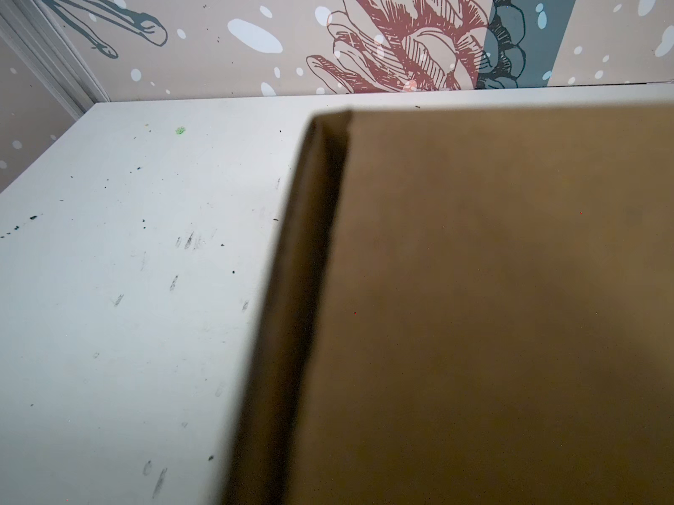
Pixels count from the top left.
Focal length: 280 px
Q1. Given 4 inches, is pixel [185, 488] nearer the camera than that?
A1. no

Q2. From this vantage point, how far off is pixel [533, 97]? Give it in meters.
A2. The depth is 0.299 meters.

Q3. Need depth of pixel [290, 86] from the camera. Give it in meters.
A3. 0.395 meters.

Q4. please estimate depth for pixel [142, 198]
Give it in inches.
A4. Somewhere near 11.4 inches.

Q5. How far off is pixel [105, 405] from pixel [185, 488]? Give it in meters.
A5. About 0.074 meters apart.

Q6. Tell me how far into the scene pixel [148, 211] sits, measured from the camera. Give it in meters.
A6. Looks like 0.277 meters.

